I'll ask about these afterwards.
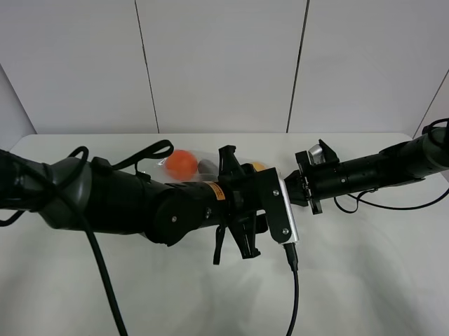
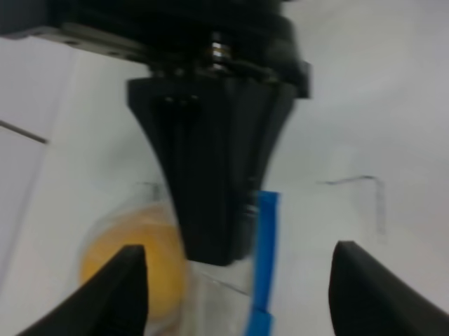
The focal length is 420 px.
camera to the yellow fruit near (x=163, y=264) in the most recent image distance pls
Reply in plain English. Around 26 cm.
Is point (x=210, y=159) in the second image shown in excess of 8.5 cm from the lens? Yes.
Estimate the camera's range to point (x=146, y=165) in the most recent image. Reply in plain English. It's 41 cm away.
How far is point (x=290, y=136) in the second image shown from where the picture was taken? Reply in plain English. Point (x=290, y=136) in the second image shown sits about 30 cm away.
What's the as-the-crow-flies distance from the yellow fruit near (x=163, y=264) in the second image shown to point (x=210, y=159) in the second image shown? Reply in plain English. Roughly 12 cm.
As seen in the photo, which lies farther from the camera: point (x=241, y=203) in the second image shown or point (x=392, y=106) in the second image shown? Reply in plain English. point (x=392, y=106) in the second image shown
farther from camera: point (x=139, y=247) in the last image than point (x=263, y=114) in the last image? No.
